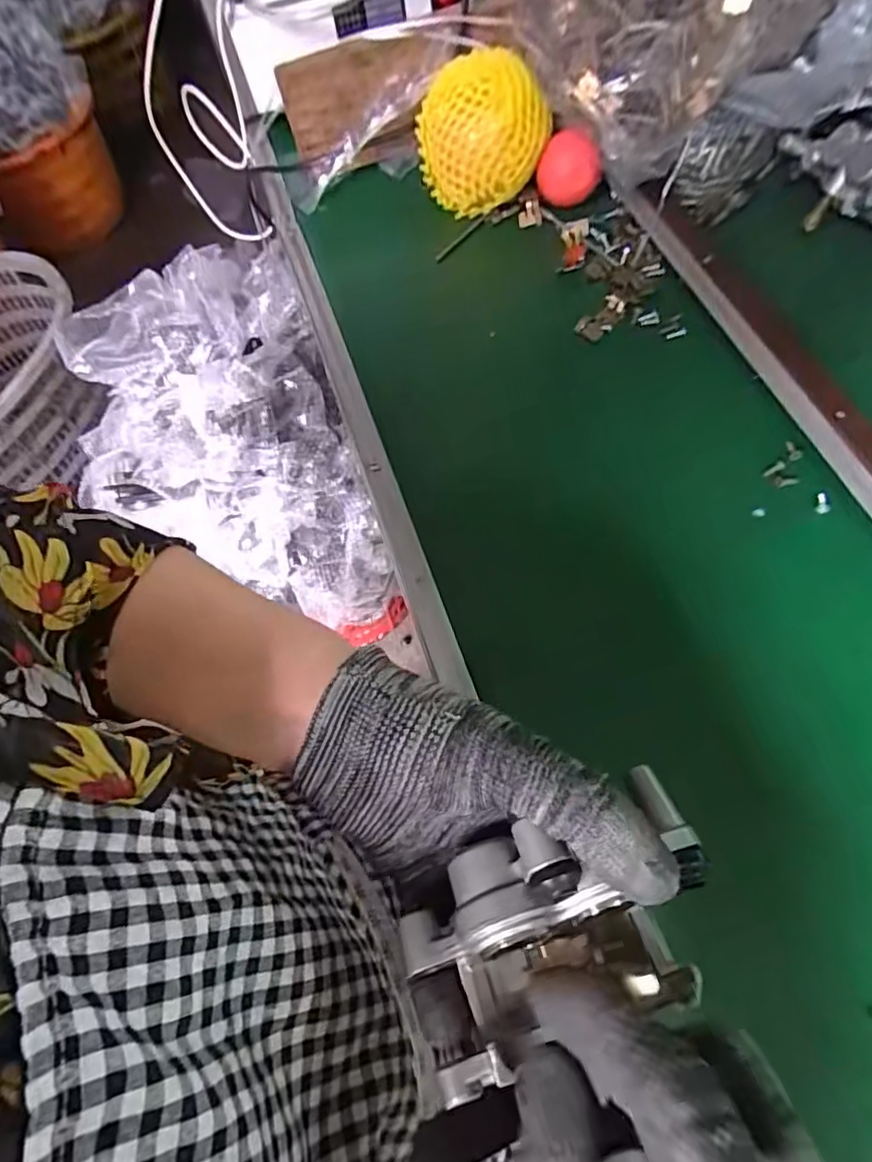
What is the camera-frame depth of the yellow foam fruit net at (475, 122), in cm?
47.6
